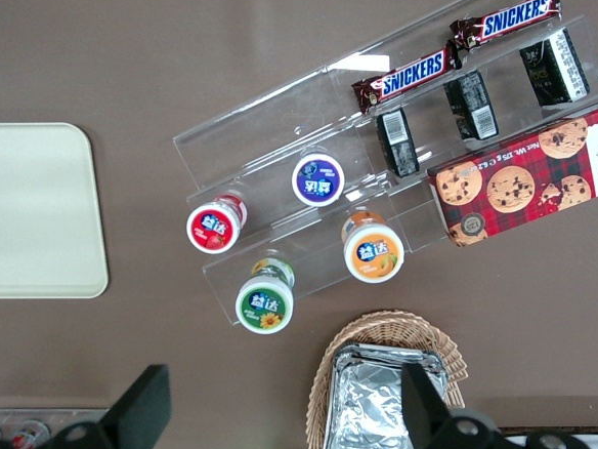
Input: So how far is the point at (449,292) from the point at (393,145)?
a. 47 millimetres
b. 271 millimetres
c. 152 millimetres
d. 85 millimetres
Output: b
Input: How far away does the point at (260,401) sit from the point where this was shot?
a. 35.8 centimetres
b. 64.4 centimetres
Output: b
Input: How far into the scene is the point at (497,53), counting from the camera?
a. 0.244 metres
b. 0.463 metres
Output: b
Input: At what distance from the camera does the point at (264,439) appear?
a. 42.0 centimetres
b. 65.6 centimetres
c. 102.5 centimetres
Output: b
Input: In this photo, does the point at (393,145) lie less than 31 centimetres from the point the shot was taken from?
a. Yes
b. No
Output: b
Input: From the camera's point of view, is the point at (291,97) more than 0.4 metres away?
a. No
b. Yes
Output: b
